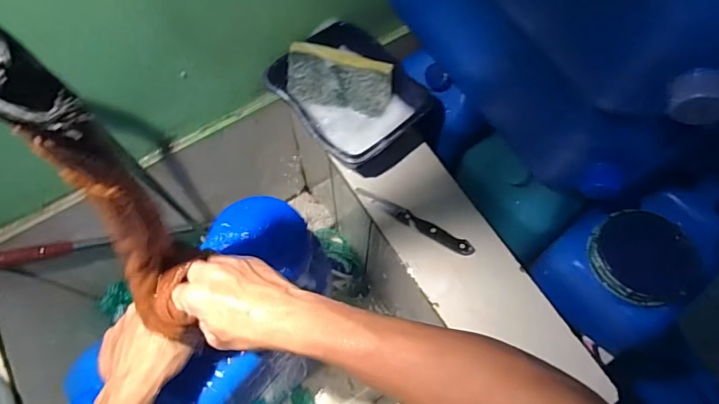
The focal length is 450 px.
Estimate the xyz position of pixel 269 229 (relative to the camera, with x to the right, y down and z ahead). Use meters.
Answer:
(-0.111, 0.034, 0.550)

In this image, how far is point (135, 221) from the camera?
32.3cm

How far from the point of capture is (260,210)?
0.558 m

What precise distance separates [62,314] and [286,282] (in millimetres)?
595

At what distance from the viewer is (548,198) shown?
600 mm

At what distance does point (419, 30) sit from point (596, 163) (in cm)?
30.9

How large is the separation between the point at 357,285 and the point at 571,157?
0.548 metres

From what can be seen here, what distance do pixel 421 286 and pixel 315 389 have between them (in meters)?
0.420

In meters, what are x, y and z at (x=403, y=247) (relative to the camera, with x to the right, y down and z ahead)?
(0.061, 0.063, 0.621)

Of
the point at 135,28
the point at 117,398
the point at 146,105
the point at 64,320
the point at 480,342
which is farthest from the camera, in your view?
the point at 64,320

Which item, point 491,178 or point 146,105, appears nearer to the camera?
point 146,105

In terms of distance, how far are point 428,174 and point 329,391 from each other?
0.500 meters

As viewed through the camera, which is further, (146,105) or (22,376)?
(22,376)

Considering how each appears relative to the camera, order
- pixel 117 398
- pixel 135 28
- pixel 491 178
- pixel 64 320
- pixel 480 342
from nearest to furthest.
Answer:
pixel 480 342, pixel 117 398, pixel 135 28, pixel 491 178, pixel 64 320

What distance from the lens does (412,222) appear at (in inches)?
24.53

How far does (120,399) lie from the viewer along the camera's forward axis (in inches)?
15.86

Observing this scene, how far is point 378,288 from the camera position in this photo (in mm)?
908

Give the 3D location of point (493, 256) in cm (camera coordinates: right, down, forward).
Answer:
(18.3, 7.5, 61.1)

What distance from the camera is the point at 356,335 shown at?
34.4 cm

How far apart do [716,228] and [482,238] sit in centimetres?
27.7

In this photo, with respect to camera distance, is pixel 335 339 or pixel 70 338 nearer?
pixel 335 339

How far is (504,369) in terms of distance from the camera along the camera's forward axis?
1.018 feet

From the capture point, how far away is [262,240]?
0.543 m
